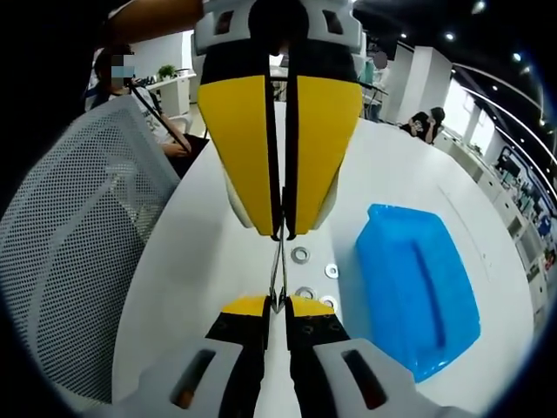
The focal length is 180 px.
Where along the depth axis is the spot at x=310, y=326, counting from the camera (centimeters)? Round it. Approx. 7 centimeters
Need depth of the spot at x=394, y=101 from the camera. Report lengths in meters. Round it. Approx. 3.14 meters
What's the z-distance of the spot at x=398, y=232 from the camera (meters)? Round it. Approx. 0.19 meters
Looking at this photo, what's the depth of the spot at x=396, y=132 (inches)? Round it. Approx. 25 inches
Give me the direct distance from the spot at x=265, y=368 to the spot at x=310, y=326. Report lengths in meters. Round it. Approx. 0.08 meters
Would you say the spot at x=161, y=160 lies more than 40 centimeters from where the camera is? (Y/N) N
